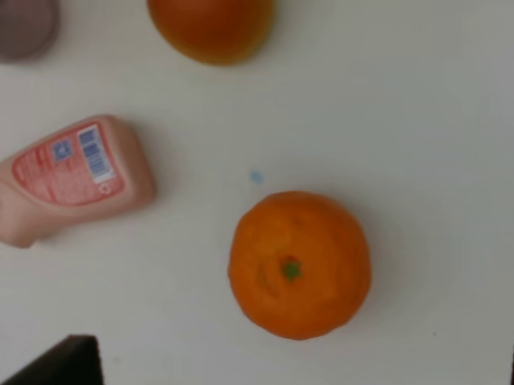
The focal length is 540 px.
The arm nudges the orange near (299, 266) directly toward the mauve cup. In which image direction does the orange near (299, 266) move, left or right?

left

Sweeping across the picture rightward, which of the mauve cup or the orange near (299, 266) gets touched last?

the orange

